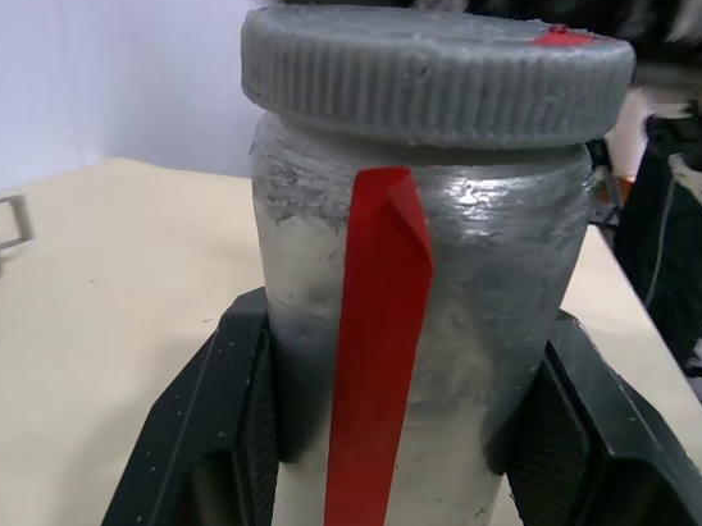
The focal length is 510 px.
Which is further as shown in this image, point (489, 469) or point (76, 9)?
point (76, 9)

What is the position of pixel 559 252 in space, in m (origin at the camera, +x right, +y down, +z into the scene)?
(0.026, -0.001, 0.062)

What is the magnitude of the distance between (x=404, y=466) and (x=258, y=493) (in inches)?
0.78

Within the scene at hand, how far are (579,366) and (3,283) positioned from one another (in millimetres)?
521

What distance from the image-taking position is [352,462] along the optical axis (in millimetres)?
68

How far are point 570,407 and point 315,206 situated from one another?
0.04 metres

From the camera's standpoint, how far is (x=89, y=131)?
2.521 feet

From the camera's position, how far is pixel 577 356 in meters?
0.07

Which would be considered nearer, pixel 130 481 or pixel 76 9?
pixel 130 481

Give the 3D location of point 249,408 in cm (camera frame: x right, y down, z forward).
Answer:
(-1.2, 1.8, 6.1)

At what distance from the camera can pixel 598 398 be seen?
63mm

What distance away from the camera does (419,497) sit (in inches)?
2.84

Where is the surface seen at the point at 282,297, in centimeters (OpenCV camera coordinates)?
(-0.9, 0.5, 6.7)

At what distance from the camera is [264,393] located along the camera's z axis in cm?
7.0

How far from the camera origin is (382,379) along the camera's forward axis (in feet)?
0.20

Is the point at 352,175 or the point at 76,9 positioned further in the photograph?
the point at 76,9

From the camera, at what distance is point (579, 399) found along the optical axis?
0.06 metres

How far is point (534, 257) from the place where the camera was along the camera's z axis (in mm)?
61

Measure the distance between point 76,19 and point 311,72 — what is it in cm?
82.5

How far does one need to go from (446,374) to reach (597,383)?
2.0cm
